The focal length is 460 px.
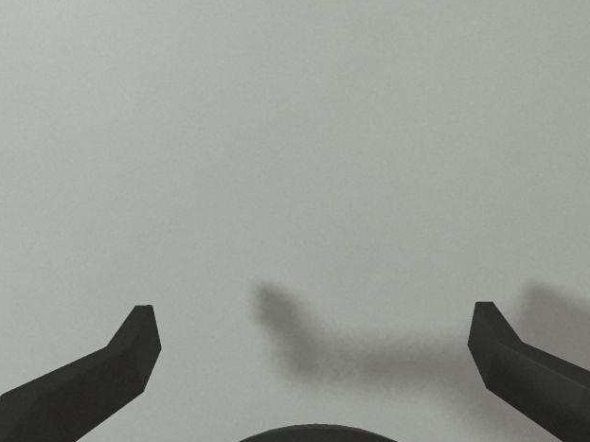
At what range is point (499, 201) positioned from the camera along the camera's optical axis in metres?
0.173

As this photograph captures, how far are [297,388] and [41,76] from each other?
0.549ft

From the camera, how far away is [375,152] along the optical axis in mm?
170

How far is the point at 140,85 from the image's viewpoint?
0.170m

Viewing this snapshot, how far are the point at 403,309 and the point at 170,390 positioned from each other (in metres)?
0.118

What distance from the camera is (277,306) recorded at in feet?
0.655

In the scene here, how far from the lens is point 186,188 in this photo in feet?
0.601

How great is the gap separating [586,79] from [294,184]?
109 mm

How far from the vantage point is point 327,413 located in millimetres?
220

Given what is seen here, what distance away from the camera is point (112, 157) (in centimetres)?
18.1

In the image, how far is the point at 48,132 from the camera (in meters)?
0.180

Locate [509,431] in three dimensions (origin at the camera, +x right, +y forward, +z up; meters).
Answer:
(0.102, 0.214, -0.100)

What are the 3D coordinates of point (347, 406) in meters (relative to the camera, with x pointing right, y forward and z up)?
(0.025, 0.217, -0.088)

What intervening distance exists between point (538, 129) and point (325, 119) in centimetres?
7.7

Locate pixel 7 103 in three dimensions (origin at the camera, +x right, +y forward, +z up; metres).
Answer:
(-0.107, 0.177, 0.044)

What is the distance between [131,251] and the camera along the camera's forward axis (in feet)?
0.643
